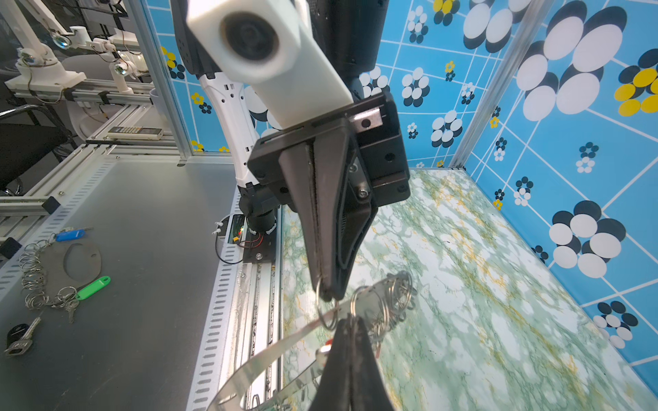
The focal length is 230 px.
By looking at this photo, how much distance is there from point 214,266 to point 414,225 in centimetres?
51.8

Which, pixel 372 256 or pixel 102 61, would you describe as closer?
pixel 372 256

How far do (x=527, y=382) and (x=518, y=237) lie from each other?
0.392 m

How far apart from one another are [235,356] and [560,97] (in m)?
0.963

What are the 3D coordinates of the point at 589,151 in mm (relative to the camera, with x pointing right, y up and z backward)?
(606, 112, -579)

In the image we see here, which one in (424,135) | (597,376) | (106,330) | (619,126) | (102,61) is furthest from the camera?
(102,61)

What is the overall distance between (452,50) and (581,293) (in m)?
0.723

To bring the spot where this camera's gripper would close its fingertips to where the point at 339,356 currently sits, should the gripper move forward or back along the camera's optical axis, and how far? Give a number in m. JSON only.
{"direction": "back", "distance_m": 0.024}

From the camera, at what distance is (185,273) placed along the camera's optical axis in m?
0.475

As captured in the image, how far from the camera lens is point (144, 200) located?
585mm

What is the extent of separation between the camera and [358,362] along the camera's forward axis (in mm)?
68

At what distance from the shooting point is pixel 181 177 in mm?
661

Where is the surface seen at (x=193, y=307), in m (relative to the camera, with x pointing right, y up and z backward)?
(-0.291, -0.192, -0.433)

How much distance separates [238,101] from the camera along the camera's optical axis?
40.0 cm

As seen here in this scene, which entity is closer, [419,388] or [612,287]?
[419,388]

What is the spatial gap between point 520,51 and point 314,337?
94.8 centimetres

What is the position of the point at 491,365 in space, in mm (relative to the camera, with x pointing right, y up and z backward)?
(276, -301, -444)

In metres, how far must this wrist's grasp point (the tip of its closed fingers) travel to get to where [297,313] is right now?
0.408

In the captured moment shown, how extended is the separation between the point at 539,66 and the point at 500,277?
0.596 meters

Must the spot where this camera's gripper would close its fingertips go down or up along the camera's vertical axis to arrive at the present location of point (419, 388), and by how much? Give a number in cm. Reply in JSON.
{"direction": "down", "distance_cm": 25.8}

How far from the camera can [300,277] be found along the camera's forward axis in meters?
0.509

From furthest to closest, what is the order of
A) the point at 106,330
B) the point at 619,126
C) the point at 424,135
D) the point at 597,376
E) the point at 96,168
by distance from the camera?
the point at 424,135
the point at 96,168
the point at 619,126
the point at 597,376
the point at 106,330

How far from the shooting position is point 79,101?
2.841 feet

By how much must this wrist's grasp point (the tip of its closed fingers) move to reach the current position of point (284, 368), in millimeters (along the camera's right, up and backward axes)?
(-106, -219, -296)

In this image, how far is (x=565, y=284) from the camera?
24.73 inches

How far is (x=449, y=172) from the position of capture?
2.976ft

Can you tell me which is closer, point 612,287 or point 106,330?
point 106,330
